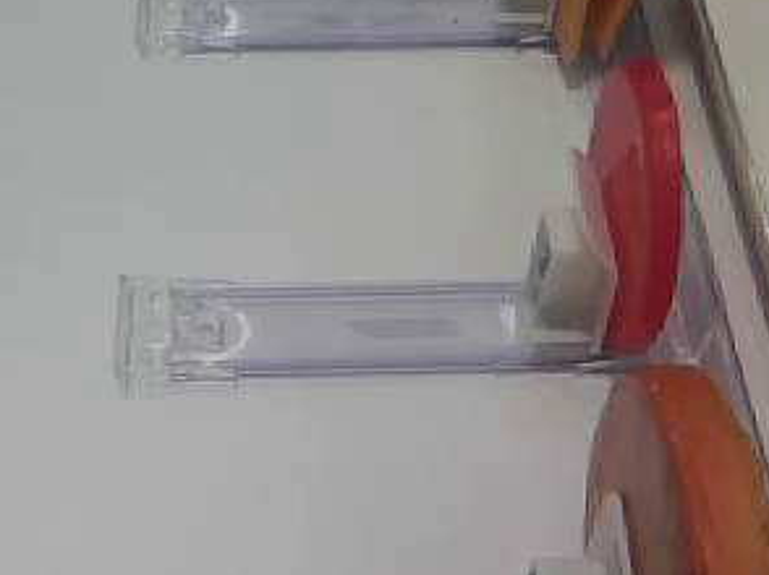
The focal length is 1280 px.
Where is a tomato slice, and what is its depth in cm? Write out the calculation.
Location: (636, 168)
Endpoints: (629, 64), (639, 351)
Apparent size = sqrt((639 - 629)^2 + (351 - 64)^2) = 287 px
Real size: about 7.9 cm
Depth = focal length * real size / apparent size = 1280 * 7.9 / 287 = 35.2 cm
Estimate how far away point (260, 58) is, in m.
0.47
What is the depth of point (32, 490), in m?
0.36
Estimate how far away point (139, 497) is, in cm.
36.3
